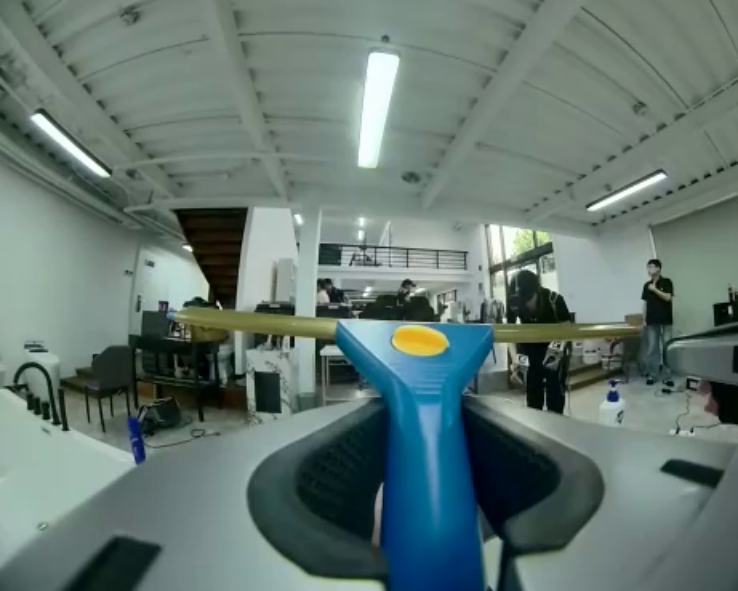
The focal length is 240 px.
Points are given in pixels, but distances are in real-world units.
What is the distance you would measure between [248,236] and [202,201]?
0.94 meters

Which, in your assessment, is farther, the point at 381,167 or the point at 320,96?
the point at 381,167

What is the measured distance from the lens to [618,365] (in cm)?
263.7

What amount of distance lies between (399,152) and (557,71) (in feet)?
6.05

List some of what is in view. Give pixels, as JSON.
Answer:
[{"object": "handle", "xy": [426, 513]}, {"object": "blade", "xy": [231, 325]}]

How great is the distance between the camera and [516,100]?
1504mm

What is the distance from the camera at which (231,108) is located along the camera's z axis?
1.91 metres

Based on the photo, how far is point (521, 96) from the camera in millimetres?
1453

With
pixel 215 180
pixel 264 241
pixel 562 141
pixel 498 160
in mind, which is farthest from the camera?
pixel 264 241

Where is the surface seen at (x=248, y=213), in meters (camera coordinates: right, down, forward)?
(-1.914, -1.237, 3.630)

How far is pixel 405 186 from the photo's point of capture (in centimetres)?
330.9

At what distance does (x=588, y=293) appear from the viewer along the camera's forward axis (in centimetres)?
386.8

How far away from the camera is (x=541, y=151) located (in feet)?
6.77

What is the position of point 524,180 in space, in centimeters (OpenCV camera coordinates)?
(211.2, -162.1, 270.1)

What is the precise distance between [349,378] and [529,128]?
3927 millimetres

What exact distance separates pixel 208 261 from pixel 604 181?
6.78 meters

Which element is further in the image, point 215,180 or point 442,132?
point 215,180

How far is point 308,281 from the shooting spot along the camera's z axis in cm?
331.4
